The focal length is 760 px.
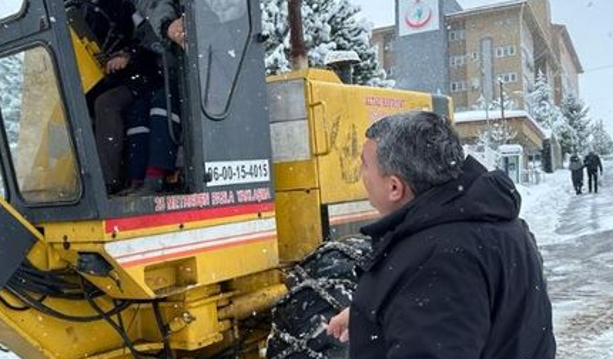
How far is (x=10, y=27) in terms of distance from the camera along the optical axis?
313 centimetres

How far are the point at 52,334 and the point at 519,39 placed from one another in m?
67.7

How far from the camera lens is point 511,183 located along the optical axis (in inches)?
74.4

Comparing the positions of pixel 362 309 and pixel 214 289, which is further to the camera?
pixel 214 289

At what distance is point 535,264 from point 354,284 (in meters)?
1.81

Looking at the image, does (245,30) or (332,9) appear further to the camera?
(332,9)

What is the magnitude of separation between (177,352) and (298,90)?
1594 millimetres

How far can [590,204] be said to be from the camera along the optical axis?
2178cm

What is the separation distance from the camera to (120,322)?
3.59 m

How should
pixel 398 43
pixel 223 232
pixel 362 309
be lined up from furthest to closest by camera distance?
1. pixel 398 43
2. pixel 223 232
3. pixel 362 309

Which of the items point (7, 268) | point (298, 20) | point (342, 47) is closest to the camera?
point (7, 268)

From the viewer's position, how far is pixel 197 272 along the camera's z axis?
140 inches

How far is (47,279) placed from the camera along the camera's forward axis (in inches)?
128

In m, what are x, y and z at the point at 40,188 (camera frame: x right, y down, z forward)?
(-1.17, 0.04, 3.30)

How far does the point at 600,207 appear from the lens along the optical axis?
2027 centimetres

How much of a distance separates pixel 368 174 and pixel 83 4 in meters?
2.54

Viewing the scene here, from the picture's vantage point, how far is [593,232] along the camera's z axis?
1459 centimetres

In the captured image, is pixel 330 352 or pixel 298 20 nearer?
pixel 330 352

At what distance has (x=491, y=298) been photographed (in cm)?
172

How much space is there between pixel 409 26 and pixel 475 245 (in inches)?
2480

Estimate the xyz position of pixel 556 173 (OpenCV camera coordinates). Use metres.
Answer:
(15.15, -0.41, 47.32)

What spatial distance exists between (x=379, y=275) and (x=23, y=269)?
6.27 feet

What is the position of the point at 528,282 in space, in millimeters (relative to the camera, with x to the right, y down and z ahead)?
(518, 242, 1829)
